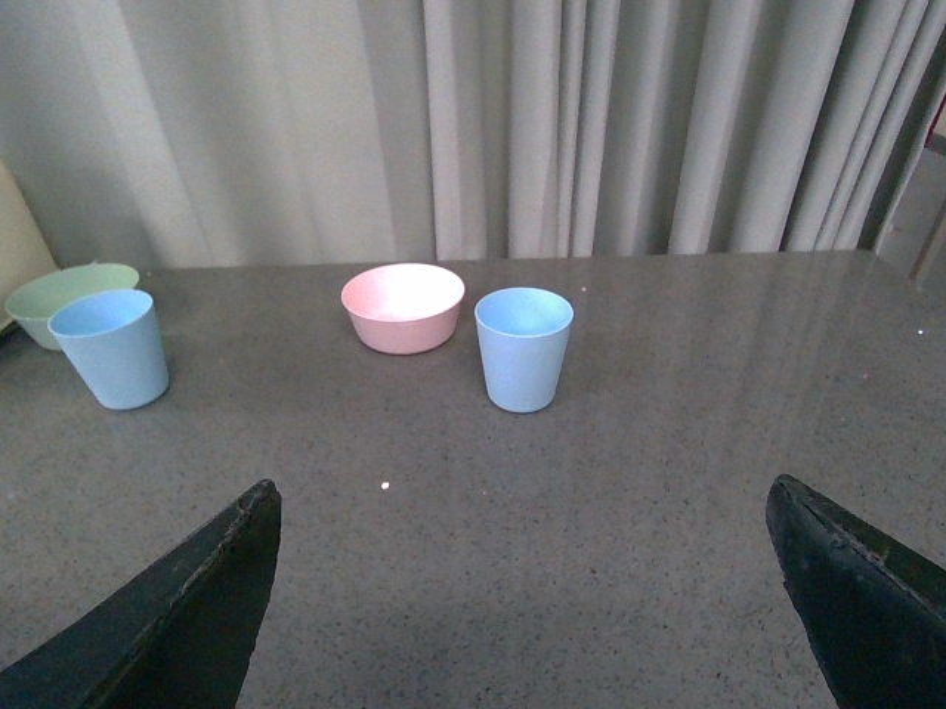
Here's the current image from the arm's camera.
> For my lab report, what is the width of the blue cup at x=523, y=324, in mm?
66 mm
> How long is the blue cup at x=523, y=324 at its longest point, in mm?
105 mm
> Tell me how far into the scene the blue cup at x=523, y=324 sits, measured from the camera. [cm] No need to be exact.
51 cm
